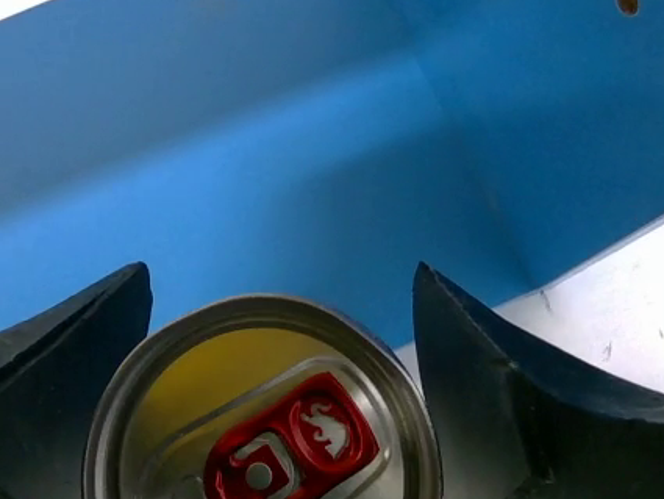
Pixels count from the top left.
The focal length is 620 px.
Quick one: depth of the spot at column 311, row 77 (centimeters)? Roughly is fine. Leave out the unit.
25
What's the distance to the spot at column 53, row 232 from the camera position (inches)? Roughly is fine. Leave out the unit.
9
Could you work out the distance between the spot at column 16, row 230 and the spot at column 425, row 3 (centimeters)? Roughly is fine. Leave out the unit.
18
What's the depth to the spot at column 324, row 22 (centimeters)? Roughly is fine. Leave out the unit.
25
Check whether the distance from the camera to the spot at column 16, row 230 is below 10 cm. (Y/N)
N
